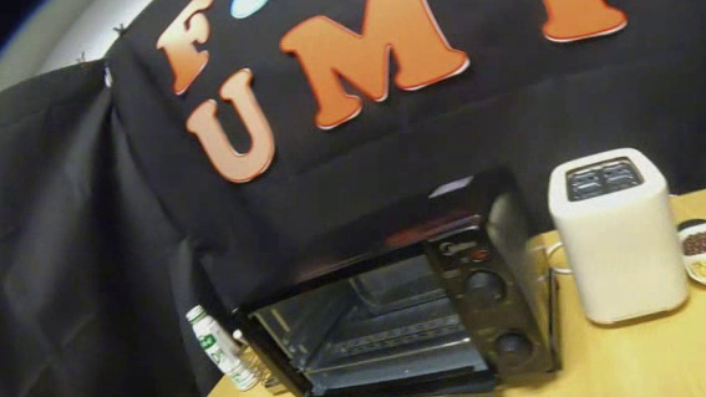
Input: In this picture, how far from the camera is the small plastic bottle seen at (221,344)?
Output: 678 millimetres.
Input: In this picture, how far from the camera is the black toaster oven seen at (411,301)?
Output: 528 millimetres.
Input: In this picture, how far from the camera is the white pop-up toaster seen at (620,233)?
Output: 309 millimetres.
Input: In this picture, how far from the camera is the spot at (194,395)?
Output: 1098 millimetres.
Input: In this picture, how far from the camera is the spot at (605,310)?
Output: 327 millimetres.
